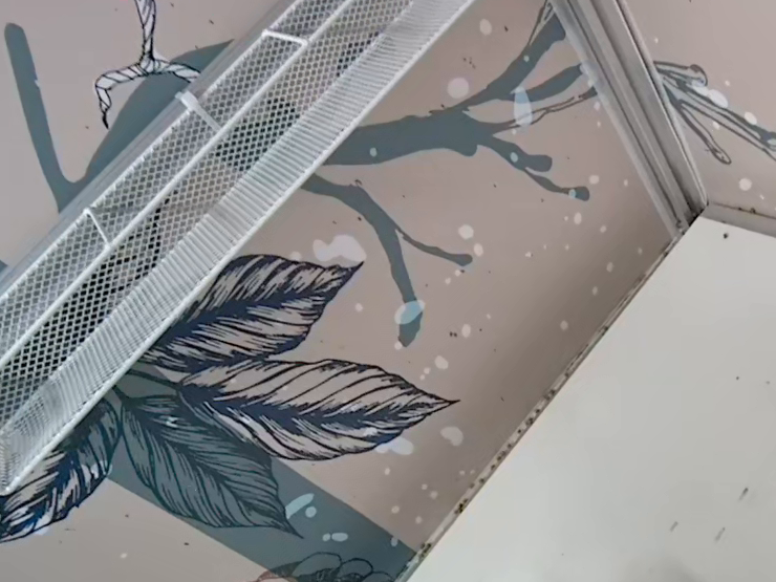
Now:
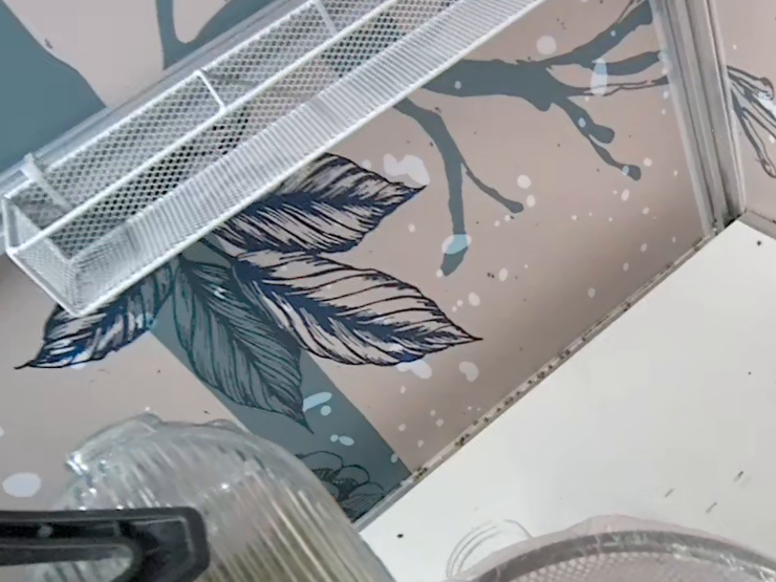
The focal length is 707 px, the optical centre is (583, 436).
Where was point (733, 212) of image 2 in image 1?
[695, 208]
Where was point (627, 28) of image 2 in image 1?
[540, 49]
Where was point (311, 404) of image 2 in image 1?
[294, 509]
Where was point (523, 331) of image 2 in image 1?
[501, 382]
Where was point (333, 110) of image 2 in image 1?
[234, 214]
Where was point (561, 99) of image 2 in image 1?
[486, 138]
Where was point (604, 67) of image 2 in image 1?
[525, 95]
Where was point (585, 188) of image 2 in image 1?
[533, 221]
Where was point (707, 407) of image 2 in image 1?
[698, 424]
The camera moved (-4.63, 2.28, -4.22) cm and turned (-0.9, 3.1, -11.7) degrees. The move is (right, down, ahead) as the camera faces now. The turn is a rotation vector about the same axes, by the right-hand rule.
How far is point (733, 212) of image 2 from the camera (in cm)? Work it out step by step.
Match in image 1: (695, 208)
Lens distortion: small, but non-square pixels can throw off triangulation
Estimated depth ≈ 82.5 cm
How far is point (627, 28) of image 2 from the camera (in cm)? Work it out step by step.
Match in image 1: (540, 49)
Lens distortion: small, but non-square pixels can throw off triangulation
Estimated depth ≈ 67.3 cm
